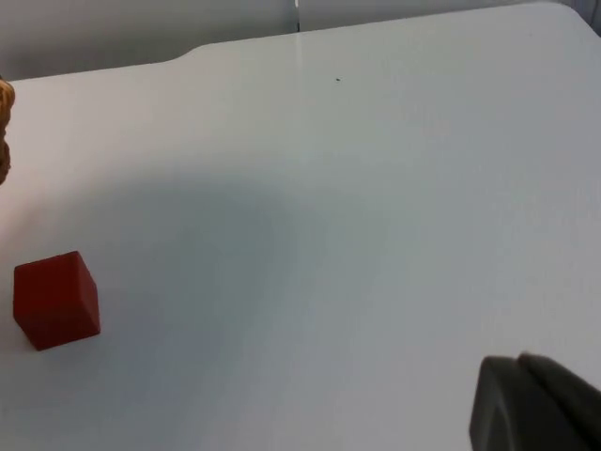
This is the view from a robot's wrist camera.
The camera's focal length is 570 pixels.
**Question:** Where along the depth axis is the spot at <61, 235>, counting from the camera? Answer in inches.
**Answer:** roughly 20.8in

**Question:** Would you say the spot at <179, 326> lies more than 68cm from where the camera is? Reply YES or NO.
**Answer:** NO

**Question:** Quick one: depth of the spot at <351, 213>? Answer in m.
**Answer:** roughly 0.522m

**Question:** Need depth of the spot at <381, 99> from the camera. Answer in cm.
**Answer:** roughly 64.0cm

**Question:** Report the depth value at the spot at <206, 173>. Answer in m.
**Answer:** roughly 0.574m

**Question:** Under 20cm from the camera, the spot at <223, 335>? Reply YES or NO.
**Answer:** NO

